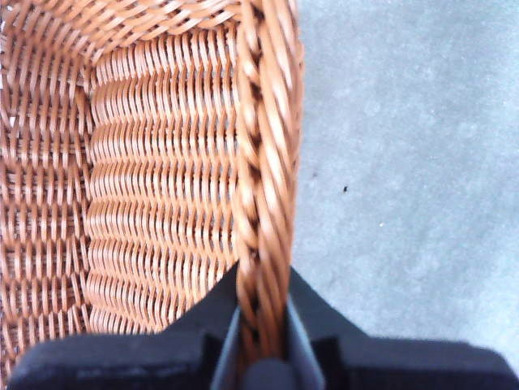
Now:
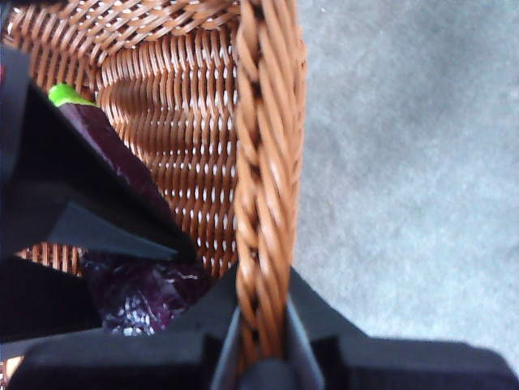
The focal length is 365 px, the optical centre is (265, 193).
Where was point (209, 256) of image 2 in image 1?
hidden
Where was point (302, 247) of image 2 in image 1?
hidden
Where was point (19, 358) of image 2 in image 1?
on the gripper
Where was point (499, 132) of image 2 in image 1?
[308, 208]
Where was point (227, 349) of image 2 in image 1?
on the gripper
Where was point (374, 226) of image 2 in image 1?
hidden
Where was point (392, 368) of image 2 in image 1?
on the gripper
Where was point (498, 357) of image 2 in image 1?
on the gripper
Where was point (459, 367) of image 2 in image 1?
on the gripper
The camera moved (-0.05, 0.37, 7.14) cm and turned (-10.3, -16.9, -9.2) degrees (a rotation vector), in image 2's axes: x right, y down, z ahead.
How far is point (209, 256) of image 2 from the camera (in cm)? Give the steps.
In image 1: hidden, so can't triangulate
Depth by eye ~ 19.0 cm
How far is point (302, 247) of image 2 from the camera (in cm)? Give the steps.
In image 1: hidden, so can't triangulate
Depth by eye ~ 22.7 cm
